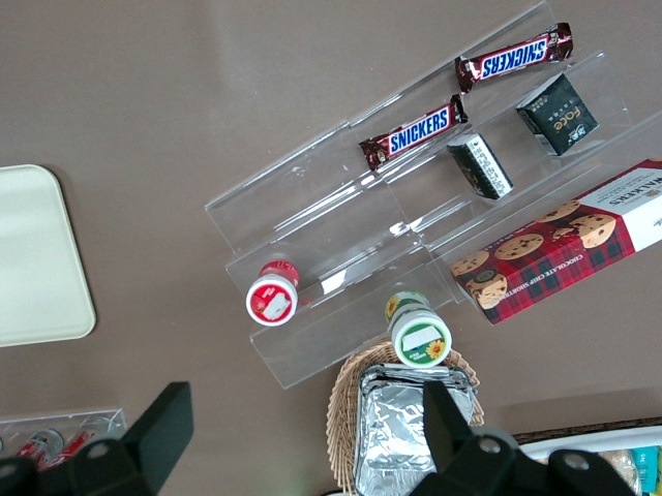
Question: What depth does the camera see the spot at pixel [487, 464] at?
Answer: 9.4 centimetres

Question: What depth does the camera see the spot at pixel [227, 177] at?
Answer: 55.6 centimetres

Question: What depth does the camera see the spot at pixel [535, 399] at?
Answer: 64.6 centimetres

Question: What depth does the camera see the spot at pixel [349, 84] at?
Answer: 53.3 centimetres

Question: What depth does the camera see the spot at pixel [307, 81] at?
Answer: 53.2 centimetres

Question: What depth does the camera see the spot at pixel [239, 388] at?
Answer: 63.1 centimetres

